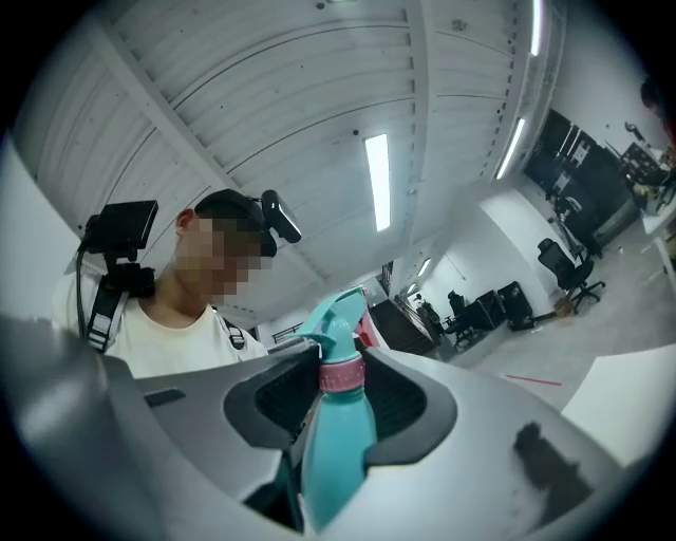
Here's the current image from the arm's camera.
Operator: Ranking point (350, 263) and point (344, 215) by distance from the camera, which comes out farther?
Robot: point (350, 263)
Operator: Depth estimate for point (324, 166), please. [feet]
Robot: 5.3
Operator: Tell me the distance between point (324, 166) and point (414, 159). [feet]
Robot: 3.9
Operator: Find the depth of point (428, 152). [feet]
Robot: 5.2
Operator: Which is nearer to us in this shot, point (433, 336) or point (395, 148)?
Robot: point (395, 148)
